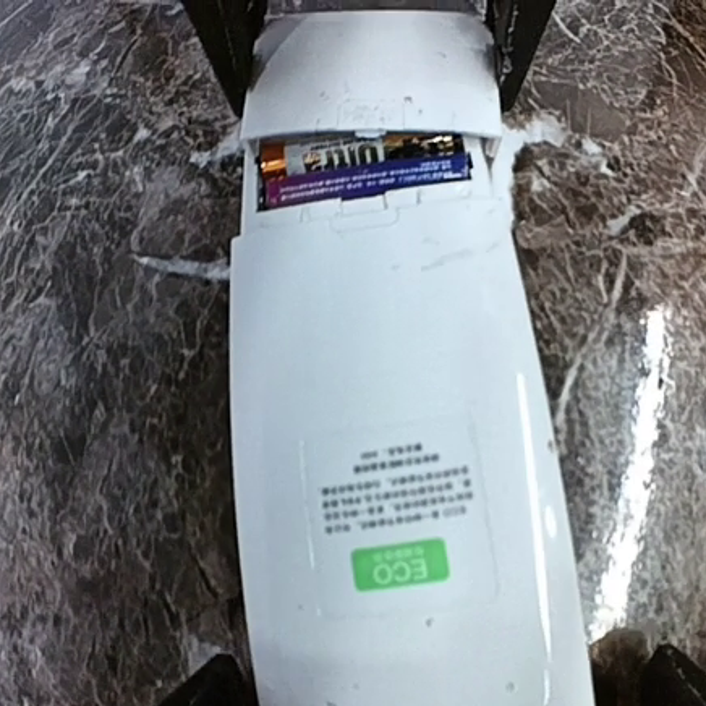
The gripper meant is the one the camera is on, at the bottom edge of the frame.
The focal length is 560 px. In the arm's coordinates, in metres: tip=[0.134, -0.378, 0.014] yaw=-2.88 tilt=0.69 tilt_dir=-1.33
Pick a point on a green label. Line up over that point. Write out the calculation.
Green label: at (384, 567)
Where the gripper would land: (446, 685)
Gap right in the image ≈ -0.010 m
Gap up in the image ≈ 0.023 m
Image right, in the arm's axes = (cos(yaw), sin(yaw)) = (cos(-2.88), sin(-2.88)) = (-0.966, -0.259)
Image up, in the arm's axes = (-sin(yaw), cos(yaw)) = (0.259, -0.966)
Move = gap right × image right + gap up × image up = -0.010 × (-0.966, -0.259) + 0.023 × (0.259, -0.966) = (0.016, -0.020) m
Target = tip + move = (0.134, -0.378) + (0.016, -0.020) = (0.150, -0.398) m
Distance to move = √(0.016² + (-0.020)²) = 0.026 m
Lined up already (within 0.02 m)? 0.026 ≥ 0.02, so no
